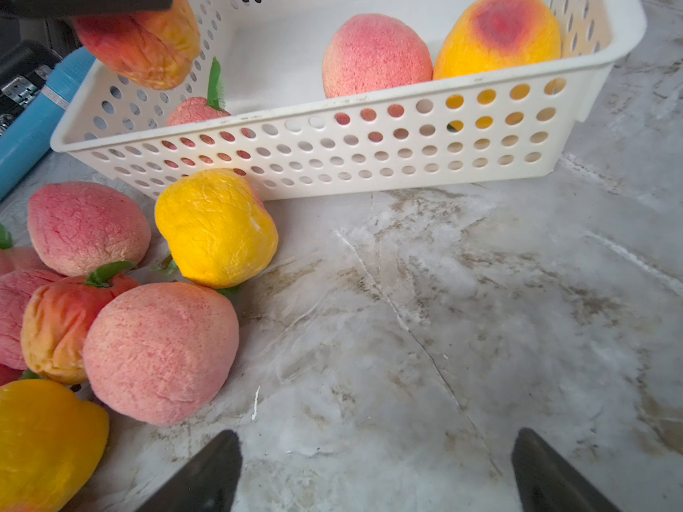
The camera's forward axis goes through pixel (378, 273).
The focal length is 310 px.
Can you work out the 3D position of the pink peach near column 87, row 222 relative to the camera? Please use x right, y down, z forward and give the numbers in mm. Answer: (-200, -31, 212)
